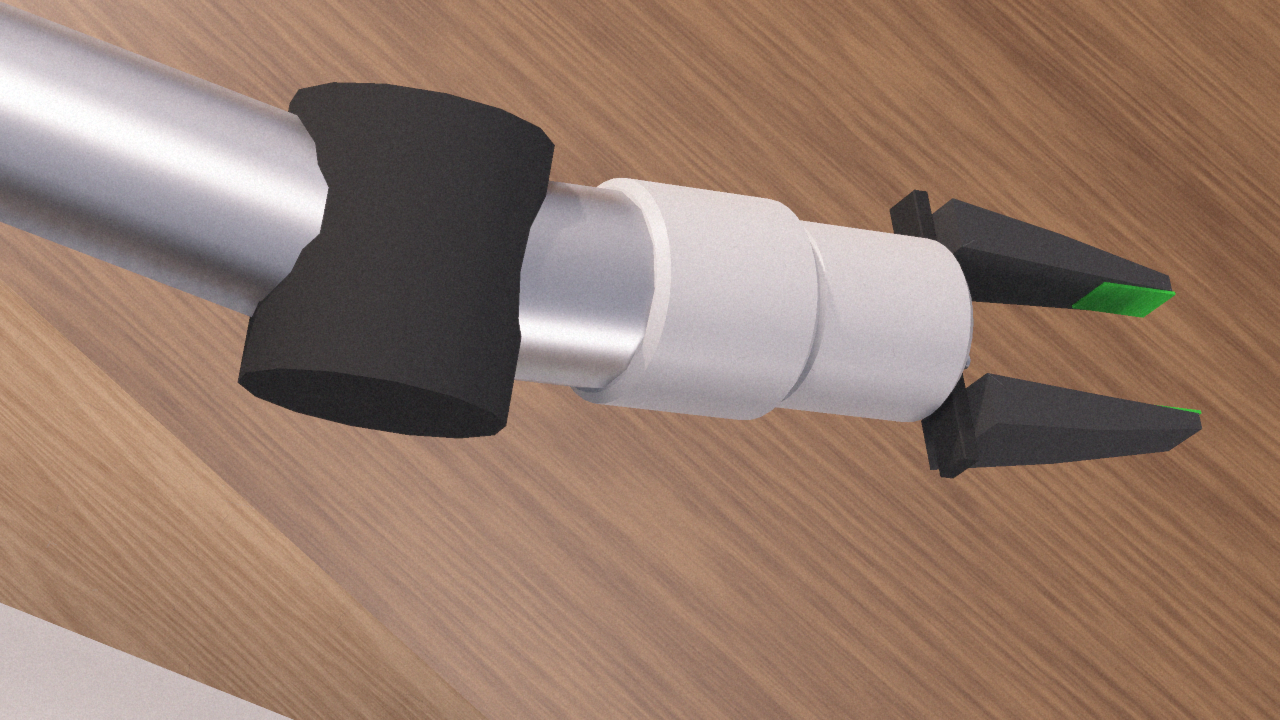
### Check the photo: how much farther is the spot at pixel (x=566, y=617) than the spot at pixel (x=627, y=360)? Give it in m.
about 1.13 meters

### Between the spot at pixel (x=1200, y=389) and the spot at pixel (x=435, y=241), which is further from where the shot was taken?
the spot at pixel (x=1200, y=389)

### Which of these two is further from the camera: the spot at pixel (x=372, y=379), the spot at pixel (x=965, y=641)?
the spot at pixel (x=965, y=641)

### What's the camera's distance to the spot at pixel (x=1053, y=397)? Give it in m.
about 1.39 meters

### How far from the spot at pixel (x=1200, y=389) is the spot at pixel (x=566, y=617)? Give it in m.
about 0.38 meters

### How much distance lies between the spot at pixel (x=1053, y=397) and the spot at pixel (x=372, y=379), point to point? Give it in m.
about 0.25 meters

